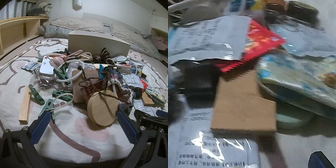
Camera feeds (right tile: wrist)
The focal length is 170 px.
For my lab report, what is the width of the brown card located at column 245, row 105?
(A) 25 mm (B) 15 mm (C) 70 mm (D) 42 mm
D
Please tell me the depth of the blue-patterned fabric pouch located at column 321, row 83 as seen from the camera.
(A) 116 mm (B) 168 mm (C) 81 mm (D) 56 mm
A
